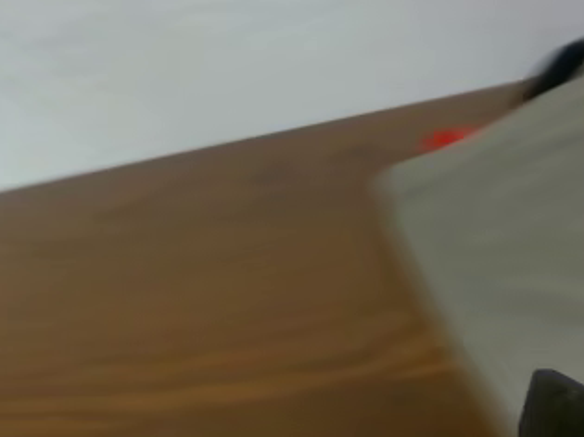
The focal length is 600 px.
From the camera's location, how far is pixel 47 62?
54.2cm

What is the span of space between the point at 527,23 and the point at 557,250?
0.29 meters

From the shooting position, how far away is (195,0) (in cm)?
52.8

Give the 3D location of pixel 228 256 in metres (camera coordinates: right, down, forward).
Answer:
(-0.048, 0.028, 0.442)

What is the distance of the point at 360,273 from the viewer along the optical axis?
402 mm

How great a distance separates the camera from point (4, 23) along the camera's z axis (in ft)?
1.71

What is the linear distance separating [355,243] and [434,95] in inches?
9.28

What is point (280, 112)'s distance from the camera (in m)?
0.59

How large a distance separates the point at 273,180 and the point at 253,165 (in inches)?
1.58

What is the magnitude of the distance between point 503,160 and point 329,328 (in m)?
0.18

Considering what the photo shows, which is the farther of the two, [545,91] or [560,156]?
[545,91]

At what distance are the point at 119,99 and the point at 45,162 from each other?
107mm

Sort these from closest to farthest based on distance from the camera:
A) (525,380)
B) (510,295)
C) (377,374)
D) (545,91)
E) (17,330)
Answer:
(525,380) → (377,374) → (510,295) → (17,330) → (545,91)

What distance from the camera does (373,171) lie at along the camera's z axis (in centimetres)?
51.1

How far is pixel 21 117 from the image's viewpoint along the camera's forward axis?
1.863 feet

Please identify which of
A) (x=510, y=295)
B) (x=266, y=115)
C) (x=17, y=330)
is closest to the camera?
(x=510, y=295)

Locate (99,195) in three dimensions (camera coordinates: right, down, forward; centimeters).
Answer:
(-18.6, -2.2, 56.1)

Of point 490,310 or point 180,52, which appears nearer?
point 490,310

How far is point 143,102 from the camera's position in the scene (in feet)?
1.88

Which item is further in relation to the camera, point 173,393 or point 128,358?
point 128,358

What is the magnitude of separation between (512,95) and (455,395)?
35.9 centimetres

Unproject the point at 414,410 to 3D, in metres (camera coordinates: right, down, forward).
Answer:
(0.059, 0.094, 0.306)

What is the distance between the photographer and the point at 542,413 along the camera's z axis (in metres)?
0.10
